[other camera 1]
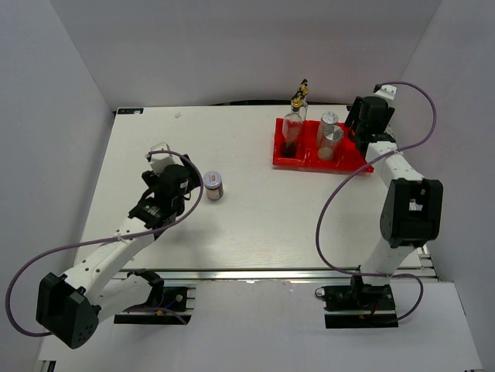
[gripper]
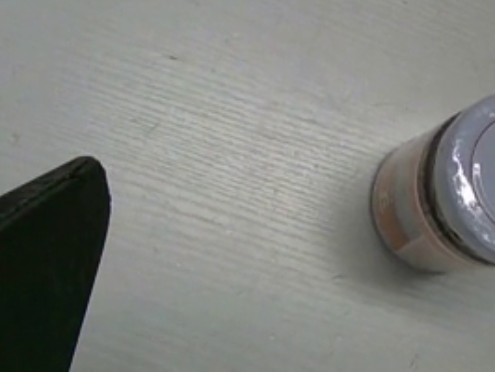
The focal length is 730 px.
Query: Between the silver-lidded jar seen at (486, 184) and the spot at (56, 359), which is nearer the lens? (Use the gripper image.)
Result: the spot at (56, 359)
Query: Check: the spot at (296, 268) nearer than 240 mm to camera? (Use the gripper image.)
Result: nope
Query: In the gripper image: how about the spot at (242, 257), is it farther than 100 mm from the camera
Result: yep
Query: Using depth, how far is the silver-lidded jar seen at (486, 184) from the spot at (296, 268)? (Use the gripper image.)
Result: 109 mm
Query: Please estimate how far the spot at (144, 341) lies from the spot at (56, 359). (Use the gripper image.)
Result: 185 mm
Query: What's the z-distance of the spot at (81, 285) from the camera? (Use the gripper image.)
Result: 142 mm
